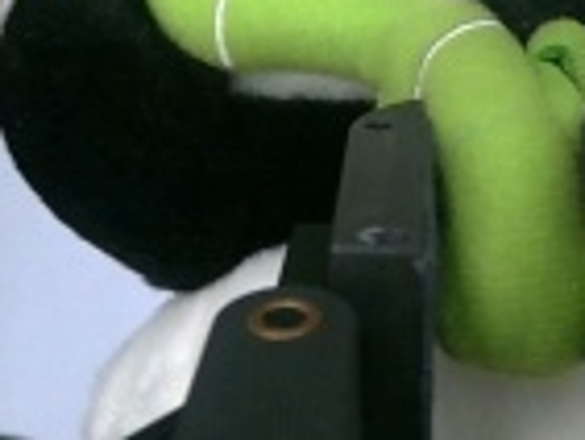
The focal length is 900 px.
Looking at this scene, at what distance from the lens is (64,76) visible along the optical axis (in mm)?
151

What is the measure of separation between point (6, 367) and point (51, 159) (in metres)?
0.092

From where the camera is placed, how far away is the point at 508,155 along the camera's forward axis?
9.3cm

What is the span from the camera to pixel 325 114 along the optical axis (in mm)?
140

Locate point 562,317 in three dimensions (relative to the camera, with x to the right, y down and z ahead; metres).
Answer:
(0.027, 0.010, 0.090)

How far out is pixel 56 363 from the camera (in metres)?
0.230

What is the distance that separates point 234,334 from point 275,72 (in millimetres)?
76

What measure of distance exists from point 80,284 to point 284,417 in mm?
178

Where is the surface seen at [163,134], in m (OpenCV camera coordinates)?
(-0.020, -0.014, 0.144)

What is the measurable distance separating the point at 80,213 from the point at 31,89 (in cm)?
2.2

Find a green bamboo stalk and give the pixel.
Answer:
(329, 14)

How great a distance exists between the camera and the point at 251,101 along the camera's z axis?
0.142 meters

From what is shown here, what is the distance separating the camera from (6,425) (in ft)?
0.751

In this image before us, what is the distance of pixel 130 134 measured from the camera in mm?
149

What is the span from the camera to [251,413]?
6.3 centimetres
